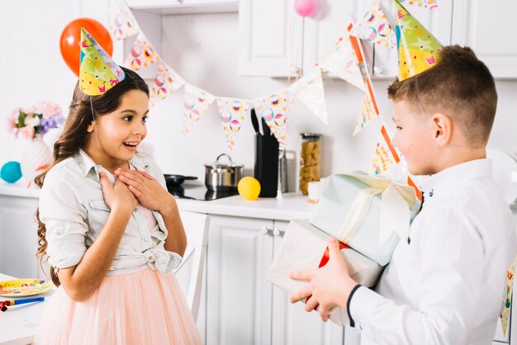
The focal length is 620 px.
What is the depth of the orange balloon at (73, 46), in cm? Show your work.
Endpoints: (62, 57), (108, 30)
True span: about 23.0 cm
Apparent span = sqrt((108 - 62)^2 + (57 - 30)^2) = 53 px
Depth = focal length * true span / apparent span = 620 * 23.0 / 53 = 269.1 cm
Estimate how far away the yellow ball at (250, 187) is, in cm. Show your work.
Endpoints: (249, 176), (249, 200)
True span: about 10.4 cm
Apparent span = 200 - 176 = 24 px
Depth = focal length * true span / apparent span = 620 * 10.4 / 24 = 268.7 cm
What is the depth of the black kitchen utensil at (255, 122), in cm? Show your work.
Endpoints: (253, 108), (259, 134)
True span: about 12.0 cm
Apparent span = sqrt((259 - 253)^2 + (134 - 108)^2) = 27 px
Depth = focal length * true span / apparent span = 620 * 12.0 / 27 = 275.6 cm
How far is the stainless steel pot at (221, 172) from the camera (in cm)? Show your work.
Endpoints: (223, 153), (223, 192)
True span: about 17.9 cm
Apparent span = 192 - 153 = 39 px
Depth = focal length * true span / apparent span = 620 * 17.9 / 39 = 284.6 cm
